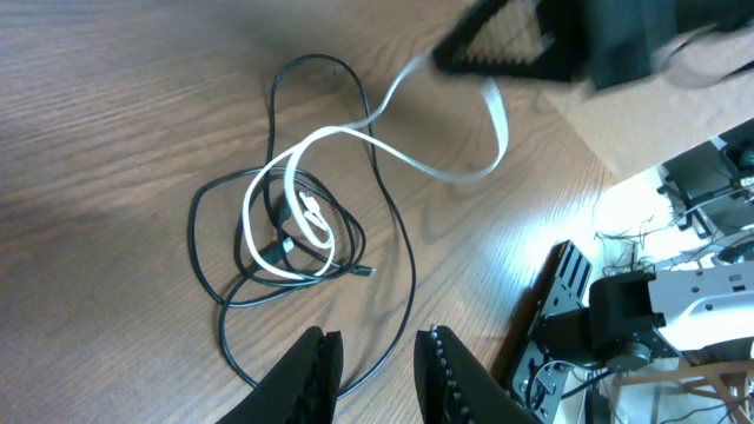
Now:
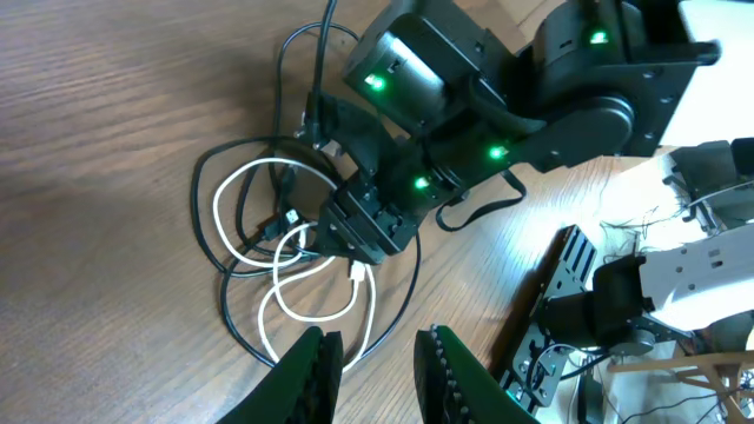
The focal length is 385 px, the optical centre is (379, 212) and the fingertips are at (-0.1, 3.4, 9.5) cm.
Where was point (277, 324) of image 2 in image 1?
[276, 353]
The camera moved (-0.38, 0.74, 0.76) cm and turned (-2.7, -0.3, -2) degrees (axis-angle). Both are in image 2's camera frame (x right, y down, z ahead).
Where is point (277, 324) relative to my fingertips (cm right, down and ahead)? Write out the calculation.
In image 1: (276, 353)
Lens distortion: small
With the camera's turn undone = (276, 353) rotated by (2.7, 0.3, 2) degrees = (275, 329)
Disparity in y = 329 - 324 = 5 px, too small to triangulate
Estimated depth ≈ 33.3 cm
Right of the camera = (x - centre x) * depth / focal length = (277 - 379) * 33.3 / 385 = -8.8 cm
Down from the camera = (y - centre y) * depth / focal length = (324 - 212) * 33.3 / 385 = 9.7 cm
From the fingertips = (right, down, depth) - fingertips = (-8.8, 9.7, 33.3) - (-0.1, 3.4, 9.5) = (-8.7, 6.3, 23.8) cm
Between the fingers? no
